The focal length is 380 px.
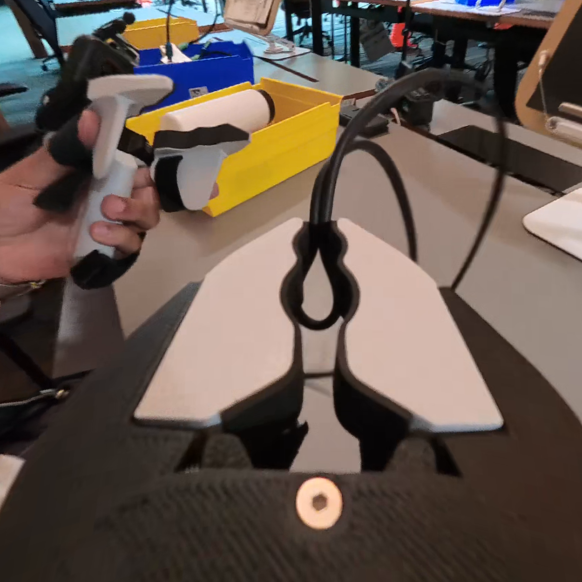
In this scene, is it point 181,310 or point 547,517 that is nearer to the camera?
point 547,517

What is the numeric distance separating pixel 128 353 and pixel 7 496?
0.088ft

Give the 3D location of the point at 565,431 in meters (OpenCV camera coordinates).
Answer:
(0.047, 0.023, 0.064)

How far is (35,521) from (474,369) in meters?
0.075

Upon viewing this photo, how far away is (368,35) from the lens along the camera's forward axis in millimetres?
3113

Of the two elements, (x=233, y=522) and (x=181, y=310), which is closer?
(x=233, y=522)

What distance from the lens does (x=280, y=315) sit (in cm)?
8.9

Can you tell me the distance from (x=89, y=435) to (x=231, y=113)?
623 millimetres

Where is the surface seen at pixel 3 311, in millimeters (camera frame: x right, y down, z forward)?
(-289, 14, 416)

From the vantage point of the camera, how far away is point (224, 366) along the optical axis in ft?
0.256

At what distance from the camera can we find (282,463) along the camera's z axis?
301 mm

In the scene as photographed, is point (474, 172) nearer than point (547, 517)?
No

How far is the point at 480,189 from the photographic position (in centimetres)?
52.8

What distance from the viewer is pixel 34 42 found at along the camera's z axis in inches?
186.97

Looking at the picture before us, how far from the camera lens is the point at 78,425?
0.070m

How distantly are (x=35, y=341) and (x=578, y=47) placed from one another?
166.8cm

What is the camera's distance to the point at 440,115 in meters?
0.735
